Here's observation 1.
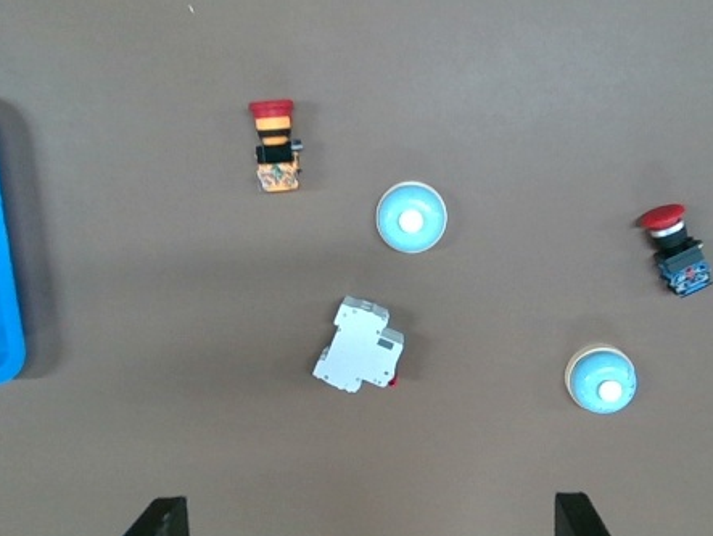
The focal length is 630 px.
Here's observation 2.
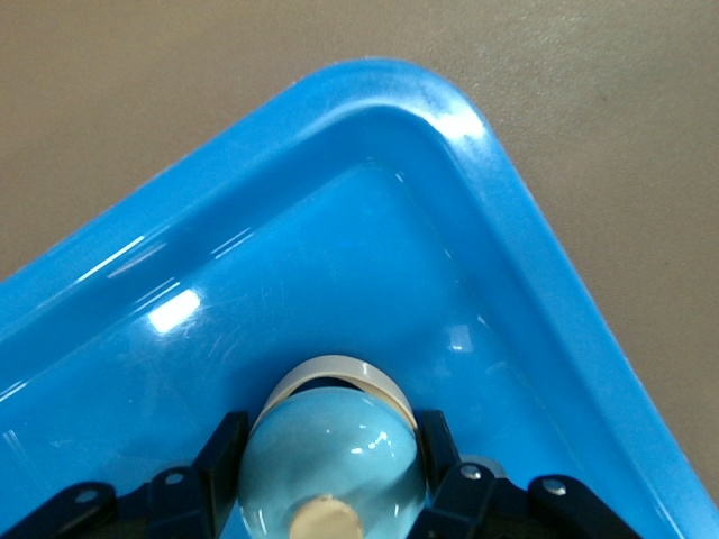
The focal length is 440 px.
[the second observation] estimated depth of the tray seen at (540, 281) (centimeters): 12.4
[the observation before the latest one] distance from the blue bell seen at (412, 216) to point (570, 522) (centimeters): 41.3
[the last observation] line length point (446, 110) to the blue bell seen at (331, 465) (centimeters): 10.2
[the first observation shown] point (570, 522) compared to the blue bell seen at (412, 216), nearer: point (570, 522)
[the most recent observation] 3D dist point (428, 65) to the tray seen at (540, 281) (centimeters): 8.2
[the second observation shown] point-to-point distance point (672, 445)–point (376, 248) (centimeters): 10.9
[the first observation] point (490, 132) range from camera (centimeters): 54.9
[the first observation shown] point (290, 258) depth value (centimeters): 58.9
